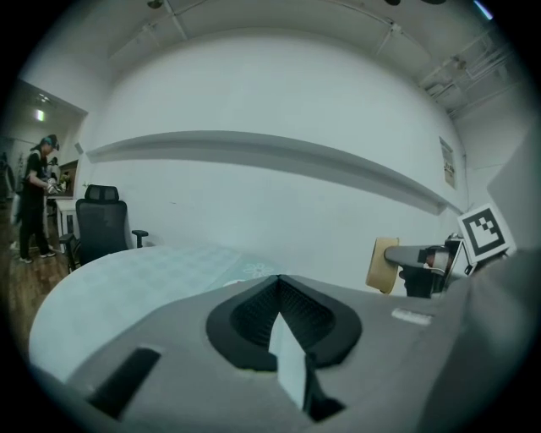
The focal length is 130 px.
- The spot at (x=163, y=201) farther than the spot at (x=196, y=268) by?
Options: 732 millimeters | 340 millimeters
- 340 millimeters
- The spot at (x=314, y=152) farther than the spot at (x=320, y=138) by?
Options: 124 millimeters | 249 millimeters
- 124 millimeters
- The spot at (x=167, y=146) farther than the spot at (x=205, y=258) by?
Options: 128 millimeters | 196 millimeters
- 196 millimeters
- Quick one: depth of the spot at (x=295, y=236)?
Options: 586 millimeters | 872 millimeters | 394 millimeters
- 872 millimeters
